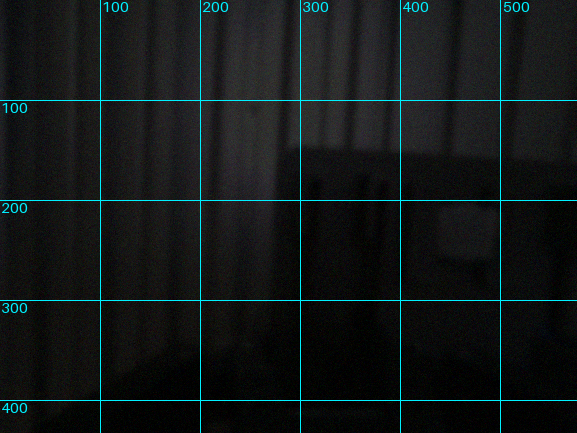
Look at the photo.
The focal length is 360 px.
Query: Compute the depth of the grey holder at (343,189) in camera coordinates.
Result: around 20.6 cm
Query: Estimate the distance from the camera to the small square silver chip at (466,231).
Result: around 20.4 cm
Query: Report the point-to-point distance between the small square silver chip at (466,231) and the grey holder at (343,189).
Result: around 7.5 cm
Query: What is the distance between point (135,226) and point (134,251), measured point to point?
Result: around 1.5 cm
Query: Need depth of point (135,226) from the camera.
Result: around 21.2 cm
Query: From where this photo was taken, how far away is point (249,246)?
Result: around 21.6 cm
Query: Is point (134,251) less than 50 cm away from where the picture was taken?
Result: yes
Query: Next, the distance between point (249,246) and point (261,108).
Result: around 8.2 cm
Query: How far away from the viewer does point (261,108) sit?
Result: around 21.0 cm
